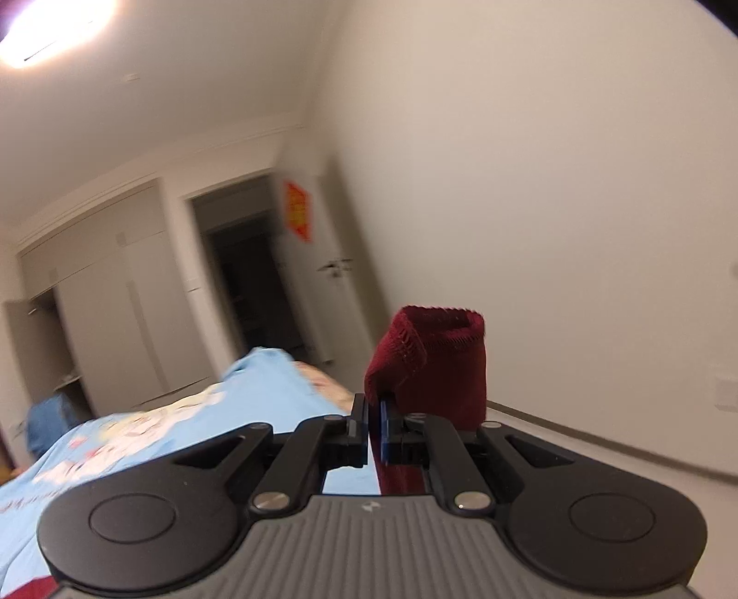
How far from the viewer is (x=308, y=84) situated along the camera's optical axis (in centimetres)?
231.3

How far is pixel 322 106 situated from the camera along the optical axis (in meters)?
2.249

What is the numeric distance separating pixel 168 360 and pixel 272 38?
2576 millimetres

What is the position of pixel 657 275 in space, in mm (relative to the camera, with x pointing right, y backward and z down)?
(798, -707, -125)

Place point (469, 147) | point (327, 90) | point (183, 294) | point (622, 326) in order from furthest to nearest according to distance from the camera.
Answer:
1. point (183, 294)
2. point (327, 90)
3. point (469, 147)
4. point (622, 326)

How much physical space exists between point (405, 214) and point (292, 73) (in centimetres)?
162.8

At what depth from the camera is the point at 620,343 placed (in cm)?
90.9

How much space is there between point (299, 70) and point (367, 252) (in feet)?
5.357

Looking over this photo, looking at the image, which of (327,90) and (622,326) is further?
(327,90)

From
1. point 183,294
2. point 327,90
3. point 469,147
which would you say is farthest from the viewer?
point 183,294

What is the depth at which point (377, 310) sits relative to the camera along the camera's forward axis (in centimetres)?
279.4

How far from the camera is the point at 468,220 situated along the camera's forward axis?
4.612ft

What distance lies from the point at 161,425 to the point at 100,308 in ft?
6.836

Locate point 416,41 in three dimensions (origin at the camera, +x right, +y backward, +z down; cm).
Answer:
(19.2, -111.4, -121.2)

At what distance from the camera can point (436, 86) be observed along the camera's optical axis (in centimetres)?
118.1

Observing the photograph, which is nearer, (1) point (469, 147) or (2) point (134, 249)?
(1) point (469, 147)

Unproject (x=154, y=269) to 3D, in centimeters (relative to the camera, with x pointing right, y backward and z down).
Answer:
(-181.1, -241.6, -42.1)

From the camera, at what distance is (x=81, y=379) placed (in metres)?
2.153

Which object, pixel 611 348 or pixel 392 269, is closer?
pixel 611 348

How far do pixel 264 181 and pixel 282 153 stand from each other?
98.1cm

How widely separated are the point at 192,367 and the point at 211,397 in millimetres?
1706

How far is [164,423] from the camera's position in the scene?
0.999 m

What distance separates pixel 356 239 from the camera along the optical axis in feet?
8.716
